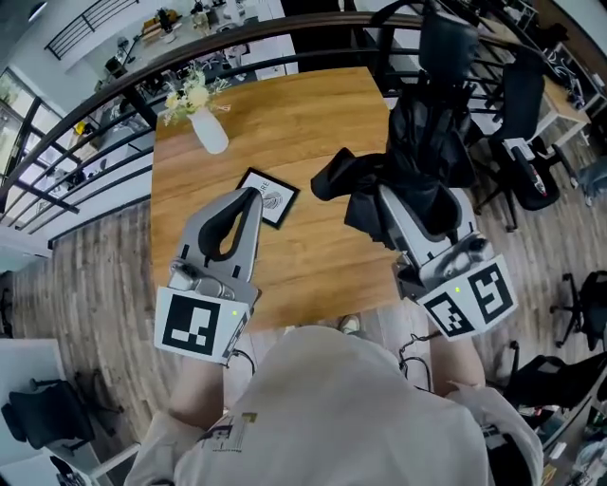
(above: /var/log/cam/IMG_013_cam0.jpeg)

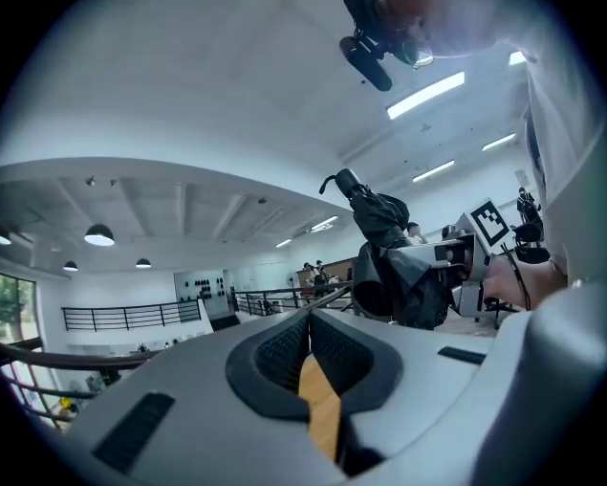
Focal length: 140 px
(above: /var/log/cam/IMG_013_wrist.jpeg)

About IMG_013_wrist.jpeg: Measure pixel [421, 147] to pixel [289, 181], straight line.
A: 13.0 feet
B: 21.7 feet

A

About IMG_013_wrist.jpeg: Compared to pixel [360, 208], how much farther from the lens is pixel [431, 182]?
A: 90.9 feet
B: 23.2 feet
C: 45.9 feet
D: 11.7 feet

D

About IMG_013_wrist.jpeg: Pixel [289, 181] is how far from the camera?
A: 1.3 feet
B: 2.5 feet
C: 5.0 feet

C

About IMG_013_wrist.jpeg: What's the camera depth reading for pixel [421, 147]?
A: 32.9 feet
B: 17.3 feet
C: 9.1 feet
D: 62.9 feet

C

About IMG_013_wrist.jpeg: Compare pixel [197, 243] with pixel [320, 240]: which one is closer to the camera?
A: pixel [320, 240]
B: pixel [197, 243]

B

